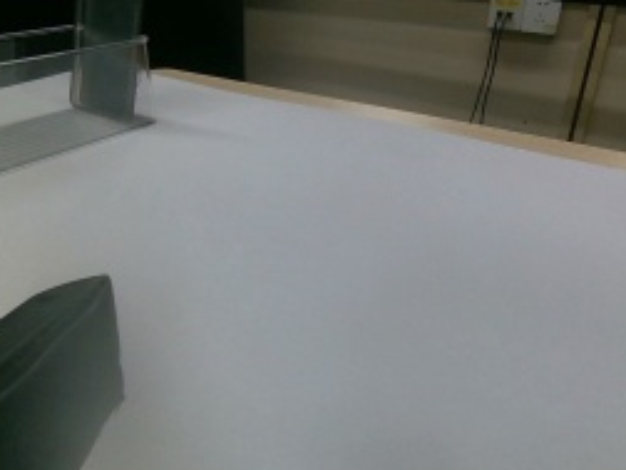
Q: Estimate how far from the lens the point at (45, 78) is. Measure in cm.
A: 39.9 cm
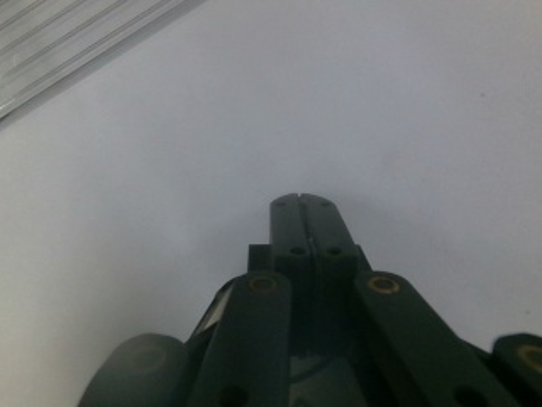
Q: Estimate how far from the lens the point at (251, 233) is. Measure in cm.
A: 11.1 cm
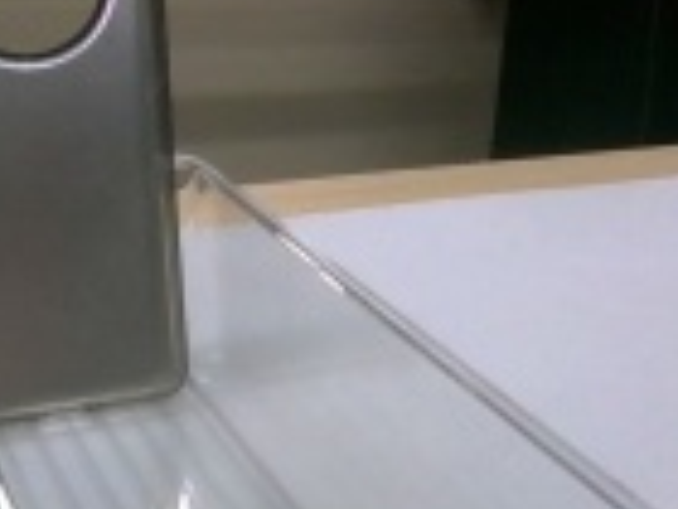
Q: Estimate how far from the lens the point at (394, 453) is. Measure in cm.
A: 24.0 cm
